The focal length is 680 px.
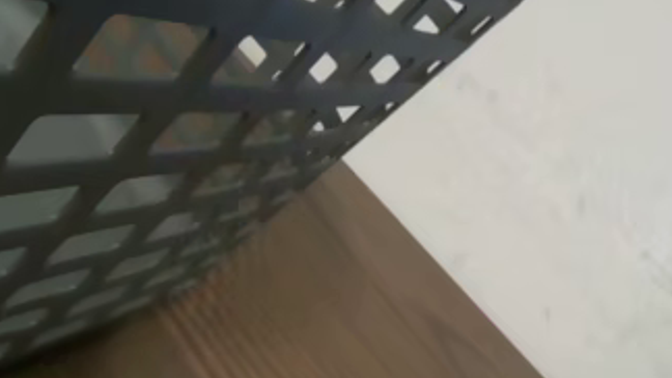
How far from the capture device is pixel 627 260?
0.579 meters

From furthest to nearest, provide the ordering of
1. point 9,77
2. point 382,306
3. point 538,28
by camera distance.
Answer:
point 538,28, point 382,306, point 9,77

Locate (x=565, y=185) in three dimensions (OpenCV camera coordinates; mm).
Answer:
(197, -2, 590)

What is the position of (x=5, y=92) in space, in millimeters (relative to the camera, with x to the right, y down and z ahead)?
(-49, -14, 97)

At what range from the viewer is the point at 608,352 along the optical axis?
0.595m

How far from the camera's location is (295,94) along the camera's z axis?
0.171 meters

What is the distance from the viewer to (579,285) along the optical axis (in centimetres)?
59.7

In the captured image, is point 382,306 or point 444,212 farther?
point 444,212

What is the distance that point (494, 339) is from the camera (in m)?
0.601

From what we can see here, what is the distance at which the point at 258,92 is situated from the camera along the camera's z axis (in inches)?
6.07

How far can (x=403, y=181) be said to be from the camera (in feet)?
2.111

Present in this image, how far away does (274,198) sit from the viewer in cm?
26.4

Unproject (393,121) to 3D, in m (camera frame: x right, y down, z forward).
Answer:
(0.053, -0.063, 0.640)

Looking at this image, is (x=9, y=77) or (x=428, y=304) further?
(x=428, y=304)

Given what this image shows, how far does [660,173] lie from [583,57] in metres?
0.114

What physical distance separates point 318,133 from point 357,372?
24.9cm

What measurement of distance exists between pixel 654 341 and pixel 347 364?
30.5 cm

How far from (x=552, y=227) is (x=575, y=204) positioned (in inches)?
1.10

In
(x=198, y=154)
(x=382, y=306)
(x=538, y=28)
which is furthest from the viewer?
(x=538, y=28)

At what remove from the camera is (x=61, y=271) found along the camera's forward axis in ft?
0.602

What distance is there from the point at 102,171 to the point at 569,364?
55.9 cm

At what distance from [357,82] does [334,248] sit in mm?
336

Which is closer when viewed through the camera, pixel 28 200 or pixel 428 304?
pixel 28 200
